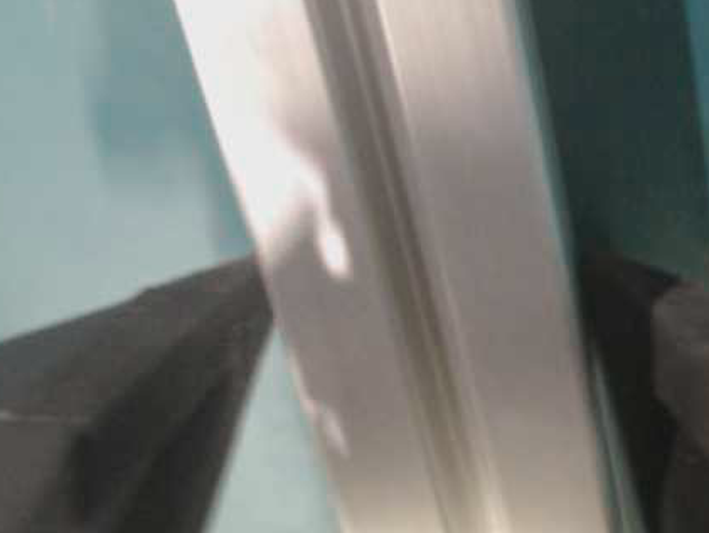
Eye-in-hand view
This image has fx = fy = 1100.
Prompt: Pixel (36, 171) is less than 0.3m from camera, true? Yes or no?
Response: Yes

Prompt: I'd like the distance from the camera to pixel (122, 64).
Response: The depth is 0.160m.

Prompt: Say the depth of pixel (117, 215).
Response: Looks like 0.170m.

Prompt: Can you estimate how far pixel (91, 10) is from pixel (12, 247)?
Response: Best guess: 0.041m.

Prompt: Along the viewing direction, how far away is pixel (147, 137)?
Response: I'd estimate 0.164m.

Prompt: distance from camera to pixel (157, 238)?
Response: I'd estimate 0.171m.

